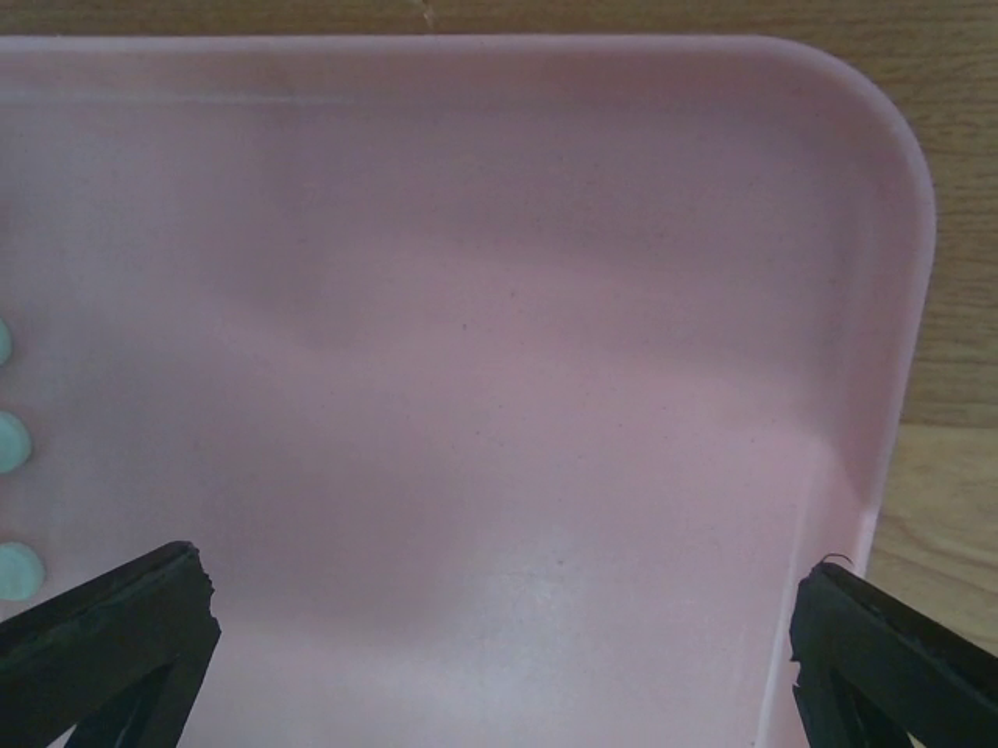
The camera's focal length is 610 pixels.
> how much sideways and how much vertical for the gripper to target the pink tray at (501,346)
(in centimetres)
Left 0.2 cm; up 2.1 cm.
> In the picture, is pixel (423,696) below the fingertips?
Yes.
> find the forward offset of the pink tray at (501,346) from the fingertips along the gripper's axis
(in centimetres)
Approximately 4.7 cm.
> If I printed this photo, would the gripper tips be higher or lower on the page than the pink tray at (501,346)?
Lower.
